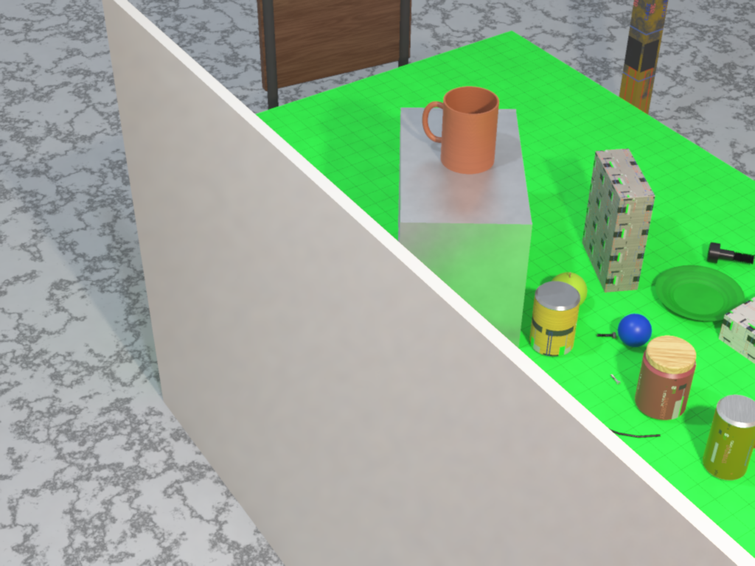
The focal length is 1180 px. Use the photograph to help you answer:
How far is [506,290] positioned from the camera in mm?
1901

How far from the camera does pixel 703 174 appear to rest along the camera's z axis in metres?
2.392

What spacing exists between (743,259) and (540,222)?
38.0 centimetres

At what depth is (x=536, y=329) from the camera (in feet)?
6.384

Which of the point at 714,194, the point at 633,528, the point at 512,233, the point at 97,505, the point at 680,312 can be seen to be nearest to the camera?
the point at 633,528

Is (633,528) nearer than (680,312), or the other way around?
(633,528)

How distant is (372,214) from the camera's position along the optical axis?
7.473 feet

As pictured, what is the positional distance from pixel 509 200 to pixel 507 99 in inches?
31.56

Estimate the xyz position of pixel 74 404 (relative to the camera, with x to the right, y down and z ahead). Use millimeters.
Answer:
(-746, 300, 2888)

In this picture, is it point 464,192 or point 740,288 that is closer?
point 464,192

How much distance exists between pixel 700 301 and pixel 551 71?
2.782ft

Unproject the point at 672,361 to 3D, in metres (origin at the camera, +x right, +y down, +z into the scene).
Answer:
(0.450, 0.120, 1.790)

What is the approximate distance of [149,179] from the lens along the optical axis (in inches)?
93.17

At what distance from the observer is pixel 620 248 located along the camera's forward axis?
2037 mm

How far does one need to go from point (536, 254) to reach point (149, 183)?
0.795m

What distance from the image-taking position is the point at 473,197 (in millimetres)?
1874

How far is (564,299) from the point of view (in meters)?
1.911
